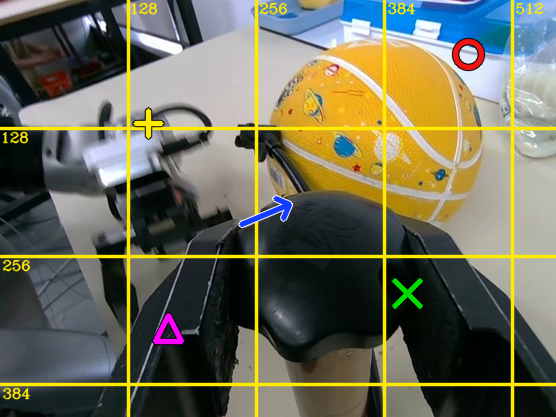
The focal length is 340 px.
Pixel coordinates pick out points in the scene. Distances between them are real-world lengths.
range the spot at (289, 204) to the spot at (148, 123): 8.9 in
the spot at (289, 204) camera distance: 3.3 in
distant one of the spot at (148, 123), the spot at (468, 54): the spot at (468, 54)
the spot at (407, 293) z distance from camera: 2.9 in
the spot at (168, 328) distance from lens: 2.3 in
